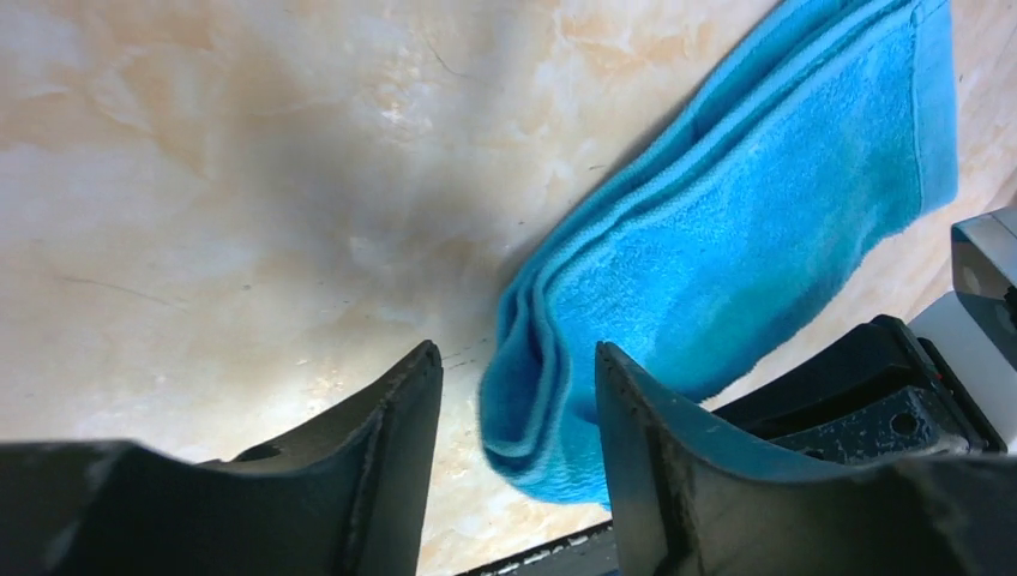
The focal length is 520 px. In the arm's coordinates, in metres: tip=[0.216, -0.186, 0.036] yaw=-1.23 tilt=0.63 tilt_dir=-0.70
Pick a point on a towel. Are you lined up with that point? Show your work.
Towel: pixel (704, 255)
Where the gripper would land if it went straight down: (472, 309)
Error right in the picture ≈ 0.103 m
Error up in the picture ≈ -0.006 m (measured parallel to the ground, though from here the point appears above the landing spot)
Picture right, in the arm's axes = (cos(yaw), sin(yaw)) = (cos(-1.23), sin(-1.23)) = (0.334, -0.942)
Picture up, in the arm's axes = (-sin(yaw), cos(yaw)) = (0.942, 0.334)
Move = error right × picture right + error up × picture up = 0.103 × (0.334, -0.942) + (-0.006) × (0.942, 0.334) = (0.029, -0.099) m
Goal = tip + move = (0.216, -0.186) + (0.029, -0.099) = (0.245, -0.285) m
Length of the move = √(0.029² + (-0.099)²) = 0.103 m
Lined up (within 0.02 m)? 0.103 ≥ 0.02, so no
